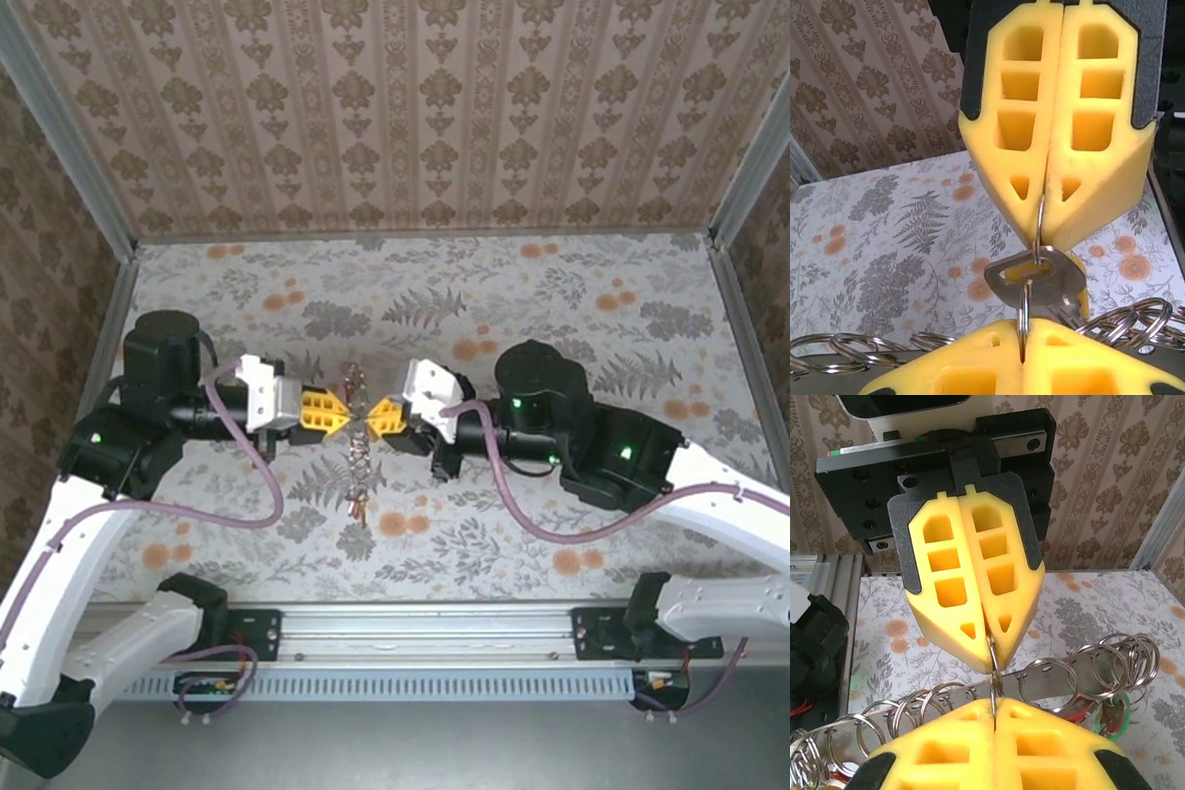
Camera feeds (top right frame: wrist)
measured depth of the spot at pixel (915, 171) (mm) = 826
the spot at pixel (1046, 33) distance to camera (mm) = 104
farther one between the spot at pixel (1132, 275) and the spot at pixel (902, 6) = spot at pixel (902, 6)
